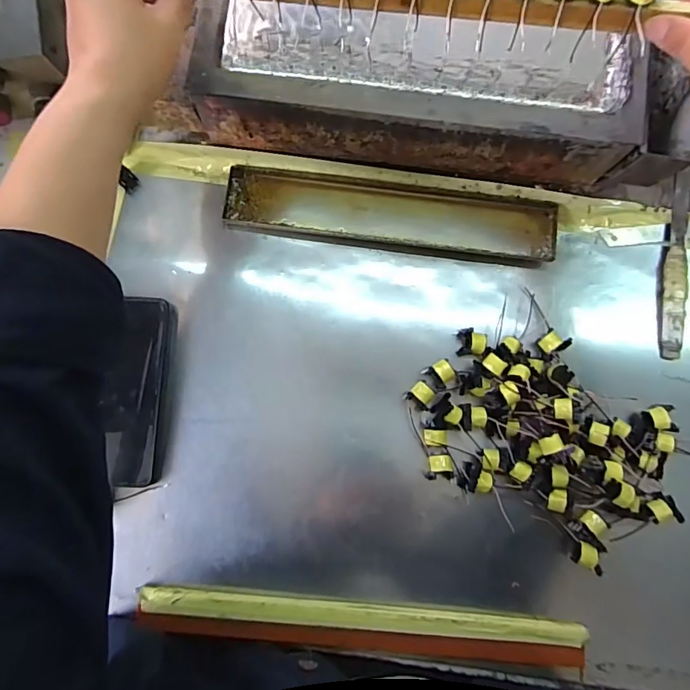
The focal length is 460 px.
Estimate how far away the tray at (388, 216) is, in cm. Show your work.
Endpoints: (224, 195), (557, 238)
Actual span ≈ 30.8 cm
Apparent span = √((557 - 224)² + (238 - 195)²) = 336 px
Depth = focal length × actual span / apparent span = 460 × 30.8 / 336 = 42.2 cm
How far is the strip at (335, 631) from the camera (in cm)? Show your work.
Endpoints: (138, 605), (587, 645)
Actual span ≈ 36.9 cm
Apparent span = √((587 - 138)² + (645 - 605)²) = 451 px
Depth = focal length × actual span / apparent span = 460 × 36.9 / 451 = 37.6 cm
